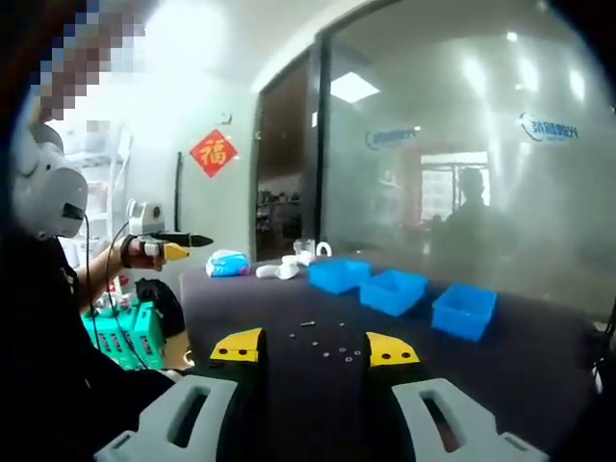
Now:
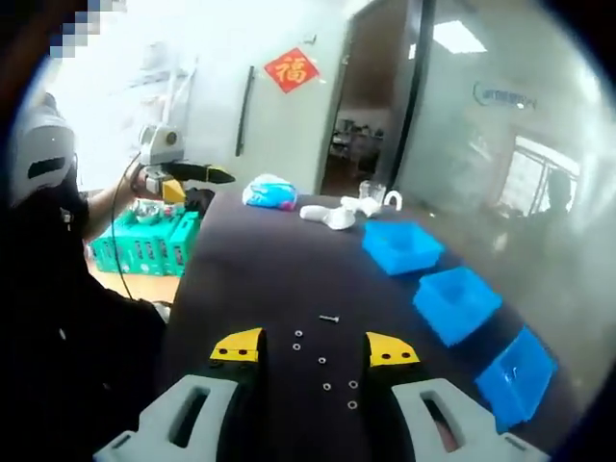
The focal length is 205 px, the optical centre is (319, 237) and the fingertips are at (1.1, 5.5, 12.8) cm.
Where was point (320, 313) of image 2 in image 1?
[300, 322]
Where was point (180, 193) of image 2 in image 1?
[182, 251]
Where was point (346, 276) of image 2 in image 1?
[307, 302]
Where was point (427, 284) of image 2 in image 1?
[365, 284]
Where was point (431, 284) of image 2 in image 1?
[369, 285]
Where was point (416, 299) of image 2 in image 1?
[362, 298]
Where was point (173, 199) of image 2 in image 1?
[176, 256]
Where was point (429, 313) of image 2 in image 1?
[375, 302]
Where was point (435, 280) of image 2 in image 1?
[371, 282]
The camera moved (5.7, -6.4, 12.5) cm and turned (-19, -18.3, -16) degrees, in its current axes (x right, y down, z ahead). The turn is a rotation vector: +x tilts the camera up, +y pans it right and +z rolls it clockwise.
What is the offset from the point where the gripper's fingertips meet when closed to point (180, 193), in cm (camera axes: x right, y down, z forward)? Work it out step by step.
In image 1: (182, 251)
Lens distortion: large, but it mostly cancels out here
Without the rotation = (182, 251) rotated by (19, 18.3, 16) degrees = (268, 158)
Disparity in x = 268 - 180 = 88 px
Pixels from centre = 268 - 319 = -51 px
Depth = (focal length · move right - pixels from centre · move ahead) / disparity = (205 · 5.7 - (-51) · 12.5) / 88 = (1168.5 - (-637.5)) / 88 = 1806 / 88 = 20.5 cm
Right of the camera ≈ -17.1 cm
Down from the camera ≈ -5.4 cm
From the fingertips = (right, down, depth) - fingertips = (-17.1, -5.4, 20.5) - (1.1, 5.5, 12.8) = (-18.2, -10.9, 7.7) cm
Between the fingers? no
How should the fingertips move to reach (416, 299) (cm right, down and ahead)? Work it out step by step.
In image 1: (362, 298)
Lens distortion: large, but it mostly cancels out here
Without the rotation = (362, 298) rotated by (19, 18.3, 16) degrees = (422, 251)
Disparity in y = 251 - 299 = -48 px
Pixels from centre = 251 - 237 = 14 px
Depth = (focal length · move down - pixels from centre · move ahead) / disparity = (205 · (-6.4) - 14 · 12.5) / (-48) = (-1312 - 175) / (-48) = -1487 / (-48) = 31.0 cm
Right of the camera ≈ 16.5 cm
Down from the camera ≈ 10.6 cm
From the fingertips = (right, down, depth) - fingertips = (16.5, 10.6, 31.0) - (1.1, 5.5, 12.8) = (15.4, 5.1, 18.2) cm
Between the fingers? no
